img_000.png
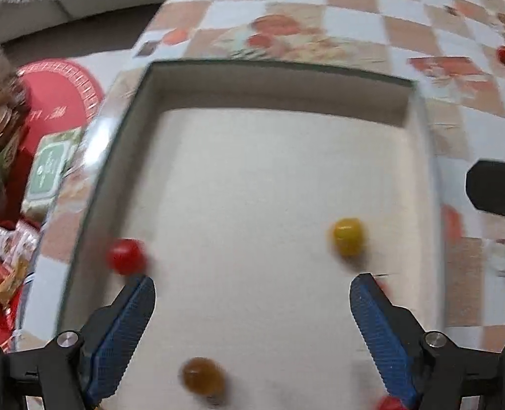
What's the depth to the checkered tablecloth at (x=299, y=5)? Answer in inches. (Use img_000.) 11
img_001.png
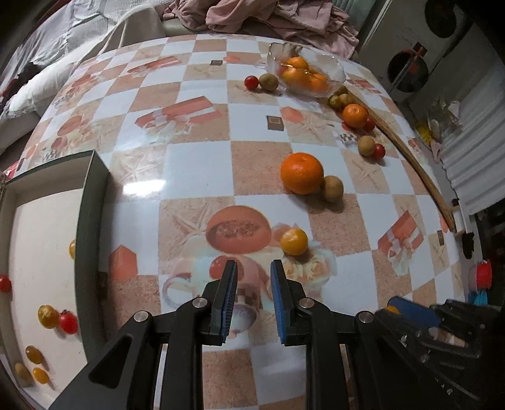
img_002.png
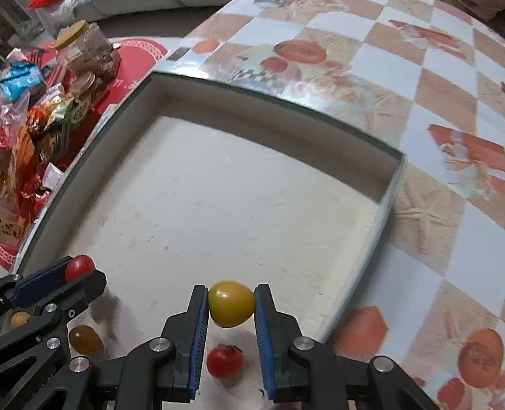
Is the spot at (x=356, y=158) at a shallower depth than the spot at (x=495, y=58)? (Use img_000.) yep
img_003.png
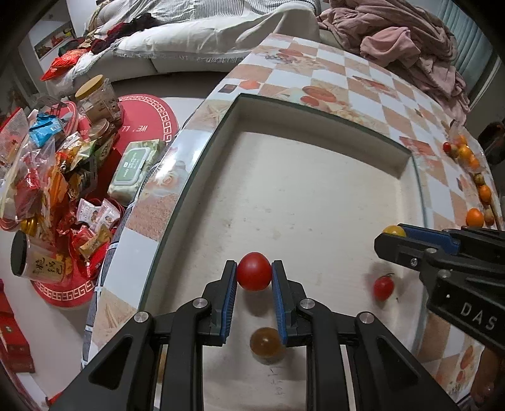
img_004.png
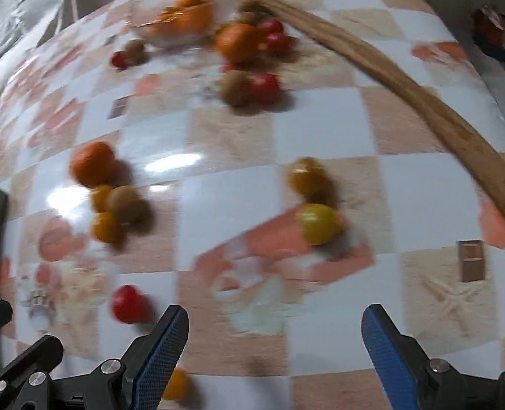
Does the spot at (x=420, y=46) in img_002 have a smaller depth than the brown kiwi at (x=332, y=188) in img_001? nope
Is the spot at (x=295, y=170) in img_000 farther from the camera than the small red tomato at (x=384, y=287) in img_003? yep
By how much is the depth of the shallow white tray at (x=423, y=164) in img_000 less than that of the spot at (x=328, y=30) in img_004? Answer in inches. 1
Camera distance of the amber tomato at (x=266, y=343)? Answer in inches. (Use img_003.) 4
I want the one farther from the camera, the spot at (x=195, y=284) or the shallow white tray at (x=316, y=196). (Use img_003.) shallow white tray at (x=316, y=196)
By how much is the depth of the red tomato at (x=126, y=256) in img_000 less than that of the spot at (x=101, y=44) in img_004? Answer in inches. 6
